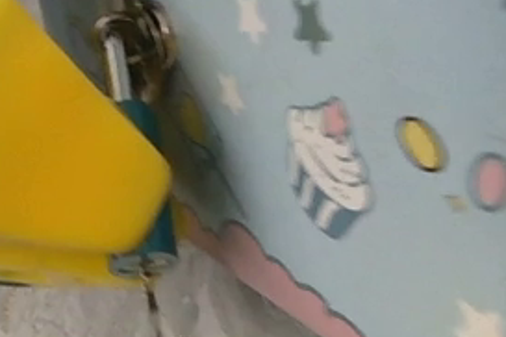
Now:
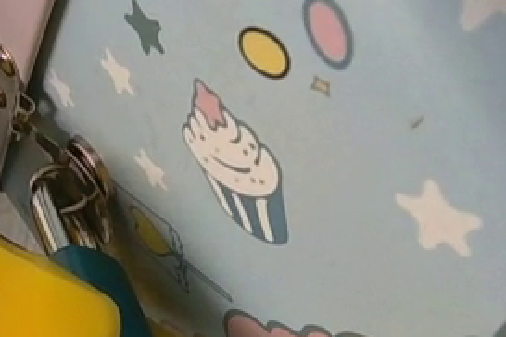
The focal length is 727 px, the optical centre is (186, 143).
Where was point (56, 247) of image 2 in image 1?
moved
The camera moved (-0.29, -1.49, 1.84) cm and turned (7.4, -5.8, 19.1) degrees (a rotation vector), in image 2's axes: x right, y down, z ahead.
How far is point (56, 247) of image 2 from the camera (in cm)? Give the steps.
Same point in image 1: it moved, so can't triangulate
Estimated depth ≈ 10.7 cm
